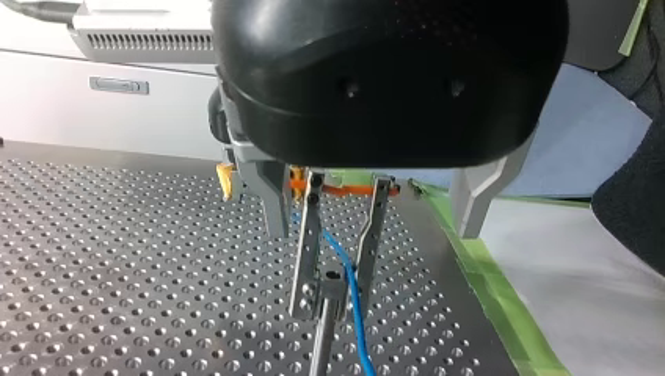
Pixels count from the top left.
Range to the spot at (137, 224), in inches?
18
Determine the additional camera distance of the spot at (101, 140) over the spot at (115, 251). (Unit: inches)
25
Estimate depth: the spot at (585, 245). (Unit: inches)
23
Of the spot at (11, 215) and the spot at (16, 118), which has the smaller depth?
spot at (11, 215)
